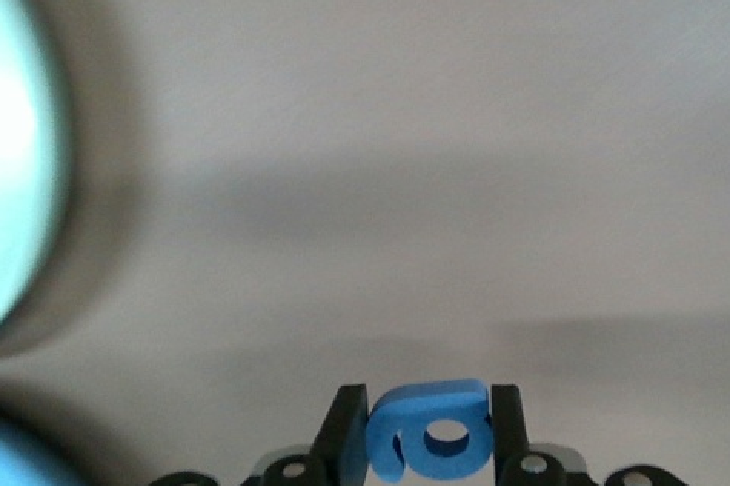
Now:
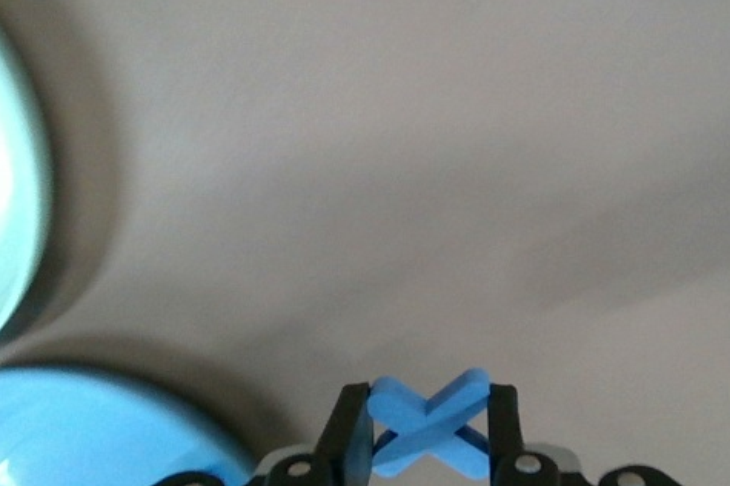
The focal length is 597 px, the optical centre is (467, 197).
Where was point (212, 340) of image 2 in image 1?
[154, 429]
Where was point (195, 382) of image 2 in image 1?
[120, 461]
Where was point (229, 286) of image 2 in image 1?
[192, 385]
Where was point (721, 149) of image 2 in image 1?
[721, 443]
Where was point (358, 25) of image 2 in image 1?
[416, 197]
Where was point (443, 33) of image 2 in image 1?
[495, 236]
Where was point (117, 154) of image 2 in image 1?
[133, 221]
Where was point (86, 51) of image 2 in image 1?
[143, 117]
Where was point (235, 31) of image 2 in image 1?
[295, 156]
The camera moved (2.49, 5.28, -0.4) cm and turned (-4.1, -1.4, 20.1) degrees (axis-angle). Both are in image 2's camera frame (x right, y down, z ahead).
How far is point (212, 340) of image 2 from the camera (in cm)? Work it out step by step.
Match in image 1: (154, 429)
Lens distortion: small
Corrected for the turn = (154, 429) rotated by (4.1, 1.4, -20.1) degrees = (268, 466)
Disparity in y = 466 - 340 = 126 px
Pixels from centre = 466 - 197 = 269 px
Depth = (focal length * move down - pixels from centre * move ahead) / disparity = (597 * 5.28 - 269 * (-0.4)) / 126 = (3152.16 - (-107.6)) / 126 = 3259.76 / 126 = 25.9 cm
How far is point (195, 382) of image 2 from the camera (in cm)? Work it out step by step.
Match in image 1: (120, 461)
Lens distortion: small
Corrected for the turn = (120, 461) rotated by (4.1, 1.4, -20.1) degrees = (249, 504)
Disparity in y = 504 - 382 = 122 px
Pixels from centre = 504 - 197 = 307 px
Depth = (focal length * move down - pixels from centre * move ahead) / disparity = (597 * 5.28 - 307 * (-0.4)) / 122 = (3152.16 - (-122.8)) / 122 = 3274.96 / 122 = 26.8 cm
